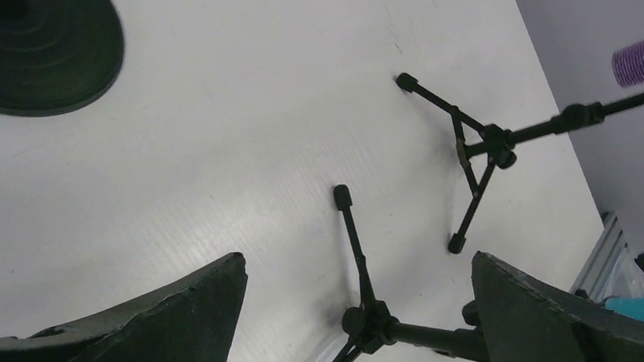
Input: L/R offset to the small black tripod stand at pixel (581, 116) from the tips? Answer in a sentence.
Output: In the left-right direction, the small black tripod stand at pixel (581, 116) is displaced from the claw by 6.9 inches to the right.
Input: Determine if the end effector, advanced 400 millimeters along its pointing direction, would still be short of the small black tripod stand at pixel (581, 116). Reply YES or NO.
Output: NO
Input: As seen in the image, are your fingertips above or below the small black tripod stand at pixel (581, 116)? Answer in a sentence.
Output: In the image, the fingertips are below the small black tripod stand at pixel (581, 116).
